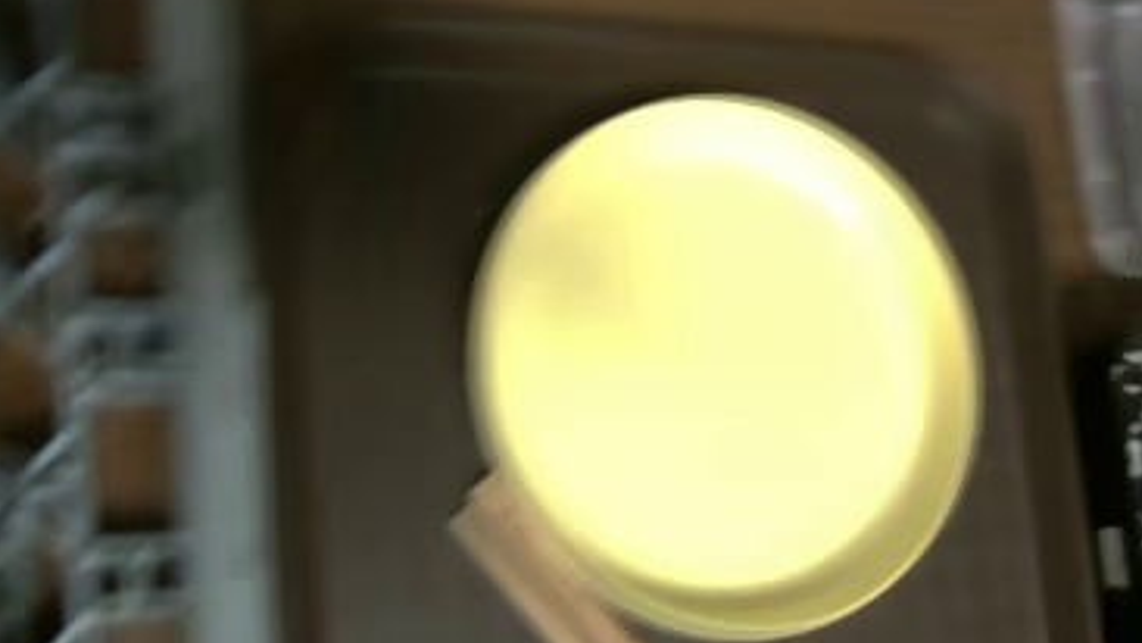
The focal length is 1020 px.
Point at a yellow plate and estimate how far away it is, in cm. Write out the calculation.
Location: (725, 338)
Edge pixels: (557, 152), (900, 569)
Size in the image = √((900 − 557)² + (569 − 152)²) = 540 px
Physical size ≈ 19.0 cm
Depth = focal length × physical size ÷ size in the image = 1020 × 19.0 ÷ 540 = 35.9 cm
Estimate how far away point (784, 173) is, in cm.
37.7
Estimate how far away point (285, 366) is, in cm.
31.2
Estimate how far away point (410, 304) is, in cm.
32.8
